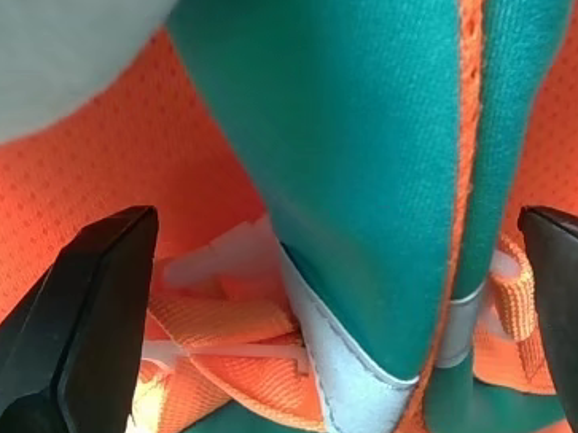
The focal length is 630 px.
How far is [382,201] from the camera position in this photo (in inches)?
3.67

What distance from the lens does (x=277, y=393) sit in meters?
0.13

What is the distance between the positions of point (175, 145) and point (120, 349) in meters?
0.05

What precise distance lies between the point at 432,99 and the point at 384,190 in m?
0.02

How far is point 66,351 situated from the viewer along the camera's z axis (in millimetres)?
81

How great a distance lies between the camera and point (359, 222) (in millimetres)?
98

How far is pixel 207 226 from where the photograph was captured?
5.79 inches

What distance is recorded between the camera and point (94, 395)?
86mm

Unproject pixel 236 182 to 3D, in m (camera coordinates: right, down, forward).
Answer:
(-0.012, -0.008, 0.145)

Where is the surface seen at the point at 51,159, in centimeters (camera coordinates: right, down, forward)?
(-5.2, -1.2, 13.7)

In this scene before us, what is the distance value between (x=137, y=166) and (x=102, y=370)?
60 millimetres

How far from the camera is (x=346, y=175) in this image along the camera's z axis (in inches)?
3.67

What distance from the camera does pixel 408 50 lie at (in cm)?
7.7

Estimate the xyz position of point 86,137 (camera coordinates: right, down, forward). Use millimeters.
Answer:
(-44, -17, 136)

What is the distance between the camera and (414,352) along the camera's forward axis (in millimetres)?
113
